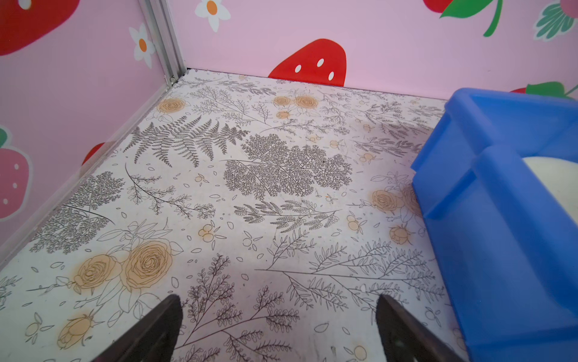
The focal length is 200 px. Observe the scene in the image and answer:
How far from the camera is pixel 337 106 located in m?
0.338

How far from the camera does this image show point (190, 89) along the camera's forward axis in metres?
0.351

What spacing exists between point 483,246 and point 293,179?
0.165 m

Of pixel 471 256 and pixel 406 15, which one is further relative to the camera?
pixel 406 15

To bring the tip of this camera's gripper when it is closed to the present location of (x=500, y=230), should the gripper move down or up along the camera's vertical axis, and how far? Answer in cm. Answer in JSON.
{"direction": "up", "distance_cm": 2.8}

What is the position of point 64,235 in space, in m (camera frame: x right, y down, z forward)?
(-0.199, 0.039, 0.186)

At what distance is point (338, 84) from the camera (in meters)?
0.418

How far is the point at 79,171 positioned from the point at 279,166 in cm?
27.5

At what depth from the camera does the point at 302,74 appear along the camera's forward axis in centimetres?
41.4

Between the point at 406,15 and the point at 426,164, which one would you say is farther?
the point at 406,15

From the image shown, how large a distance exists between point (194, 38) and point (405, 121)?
41.4cm

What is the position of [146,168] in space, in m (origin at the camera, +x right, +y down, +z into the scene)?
(-0.158, -0.024, 0.240)

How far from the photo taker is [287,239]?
0.631ft

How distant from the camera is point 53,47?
0.762 feet

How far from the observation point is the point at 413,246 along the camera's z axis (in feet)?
0.635

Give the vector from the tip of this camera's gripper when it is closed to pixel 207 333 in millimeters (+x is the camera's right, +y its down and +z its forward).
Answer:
(-52, 46, 53)

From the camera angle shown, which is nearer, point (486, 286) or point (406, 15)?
point (486, 286)

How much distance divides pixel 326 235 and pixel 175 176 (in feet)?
0.586

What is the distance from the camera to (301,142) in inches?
10.97

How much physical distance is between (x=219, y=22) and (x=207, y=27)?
2.6 cm

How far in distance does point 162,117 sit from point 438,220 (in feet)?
1.190

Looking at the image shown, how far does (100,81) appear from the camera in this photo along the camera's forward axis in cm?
29.2

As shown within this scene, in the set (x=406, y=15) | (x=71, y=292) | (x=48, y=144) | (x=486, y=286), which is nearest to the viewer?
(x=486, y=286)

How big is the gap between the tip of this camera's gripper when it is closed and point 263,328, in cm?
7.3

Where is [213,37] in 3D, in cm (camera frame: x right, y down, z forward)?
(-12.9, -27.5, 39.2)

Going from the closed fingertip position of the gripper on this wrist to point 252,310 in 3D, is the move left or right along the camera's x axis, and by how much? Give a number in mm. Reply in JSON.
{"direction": "left", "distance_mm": 21}

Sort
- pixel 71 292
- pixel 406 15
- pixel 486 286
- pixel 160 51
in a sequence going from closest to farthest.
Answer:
pixel 486 286, pixel 71 292, pixel 406 15, pixel 160 51
